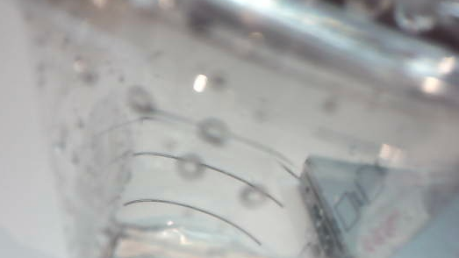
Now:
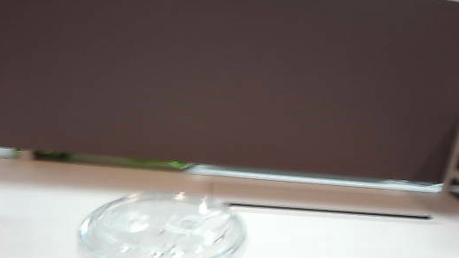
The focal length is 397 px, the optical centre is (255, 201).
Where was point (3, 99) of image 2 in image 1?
out of view
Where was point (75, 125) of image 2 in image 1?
out of view
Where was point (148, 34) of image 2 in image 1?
out of view
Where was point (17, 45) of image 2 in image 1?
out of view
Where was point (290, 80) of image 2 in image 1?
out of view
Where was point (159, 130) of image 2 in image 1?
out of view
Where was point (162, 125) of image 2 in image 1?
out of view
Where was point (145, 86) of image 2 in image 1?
out of view
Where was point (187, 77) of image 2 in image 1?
out of view
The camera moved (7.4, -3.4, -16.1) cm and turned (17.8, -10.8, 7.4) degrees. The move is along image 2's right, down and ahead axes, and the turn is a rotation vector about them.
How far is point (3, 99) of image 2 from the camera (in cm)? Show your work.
In image 1: out of view, so can't triangulate
Estimated depth ≈ 64.5 cm
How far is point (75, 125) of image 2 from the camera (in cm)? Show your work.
In image 1: out of view, so can't triangulate
Estimated depth ≈ 67.3 cm
